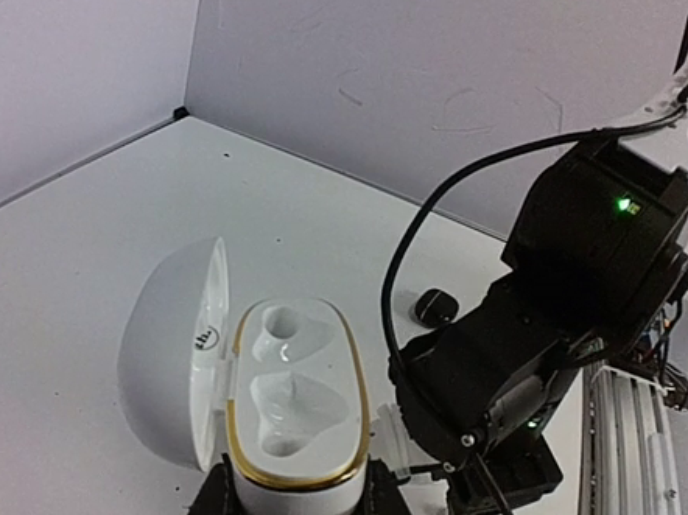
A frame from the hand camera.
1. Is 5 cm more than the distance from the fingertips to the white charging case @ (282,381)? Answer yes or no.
Yes.
